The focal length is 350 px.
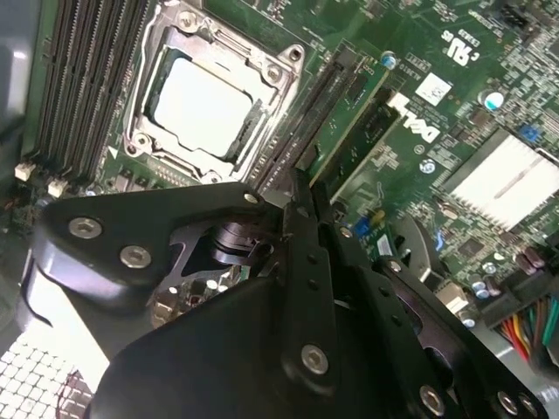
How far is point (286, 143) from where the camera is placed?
191 mm

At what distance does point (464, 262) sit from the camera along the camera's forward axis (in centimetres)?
22.4

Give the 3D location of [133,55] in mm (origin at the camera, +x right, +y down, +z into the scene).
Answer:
(-73, -77, 173)

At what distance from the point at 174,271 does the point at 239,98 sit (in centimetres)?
10.8

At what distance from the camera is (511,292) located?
21.6cm

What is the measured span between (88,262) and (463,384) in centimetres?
9.5

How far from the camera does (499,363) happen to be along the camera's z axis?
93mm

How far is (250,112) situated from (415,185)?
10.2cm

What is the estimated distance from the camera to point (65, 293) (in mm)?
69

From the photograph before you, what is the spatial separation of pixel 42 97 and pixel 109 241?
0.163 meters

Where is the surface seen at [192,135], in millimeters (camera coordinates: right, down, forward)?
(-47, -39, 189)

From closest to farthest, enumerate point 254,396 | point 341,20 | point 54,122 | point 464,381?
point 254,396, point 464,381, point 341,20, point 54,122

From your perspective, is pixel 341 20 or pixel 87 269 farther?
pixel 341 20

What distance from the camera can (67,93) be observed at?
187 mm

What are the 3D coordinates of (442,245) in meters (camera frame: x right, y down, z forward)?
(0.095, 0.022, 0.199)

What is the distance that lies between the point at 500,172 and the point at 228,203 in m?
0.144

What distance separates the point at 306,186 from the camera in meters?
0.154

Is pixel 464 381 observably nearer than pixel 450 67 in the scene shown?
Yes

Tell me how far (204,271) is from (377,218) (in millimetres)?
125

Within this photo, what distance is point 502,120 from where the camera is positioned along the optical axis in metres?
0.174

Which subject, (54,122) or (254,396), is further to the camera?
(54,122)

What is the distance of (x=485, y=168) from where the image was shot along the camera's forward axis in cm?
17.4

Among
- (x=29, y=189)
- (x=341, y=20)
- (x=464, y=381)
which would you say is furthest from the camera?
(x=29, y=189)
